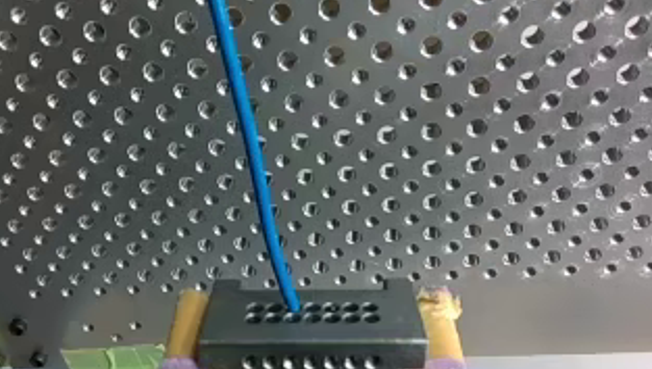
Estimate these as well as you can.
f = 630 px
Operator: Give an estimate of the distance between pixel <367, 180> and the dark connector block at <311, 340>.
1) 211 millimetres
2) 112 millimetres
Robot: 1
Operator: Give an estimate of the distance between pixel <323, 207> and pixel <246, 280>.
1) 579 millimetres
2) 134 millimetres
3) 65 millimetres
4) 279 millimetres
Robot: 3
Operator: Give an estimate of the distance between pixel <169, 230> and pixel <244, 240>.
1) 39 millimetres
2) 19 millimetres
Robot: 1
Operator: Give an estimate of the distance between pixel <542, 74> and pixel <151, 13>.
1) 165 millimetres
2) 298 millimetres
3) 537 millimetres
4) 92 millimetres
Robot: 1
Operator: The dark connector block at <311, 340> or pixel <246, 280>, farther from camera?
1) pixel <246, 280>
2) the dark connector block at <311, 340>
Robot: 1
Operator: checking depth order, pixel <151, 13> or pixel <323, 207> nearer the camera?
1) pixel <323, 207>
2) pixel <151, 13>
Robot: 2
